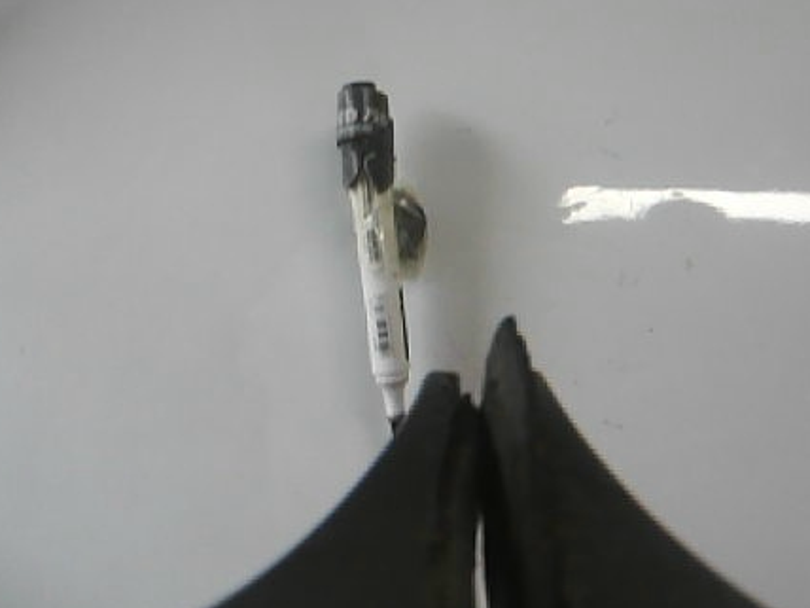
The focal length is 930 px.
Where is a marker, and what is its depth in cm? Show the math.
Position in the image: (366, 125)
Endpoints: (361, 82), (383, 399)
Size in the image = sqrt((383 - 361)^2 + (399 - 82)^2) = 318 px
Actual size: about 11.8 cm
Distance from the camera = focal length * actual size / size in the image = 930 * 11.8 / 318 = 34.5 cm
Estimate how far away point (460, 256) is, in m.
0.37
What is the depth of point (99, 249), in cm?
37.0
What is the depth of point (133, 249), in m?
0.37
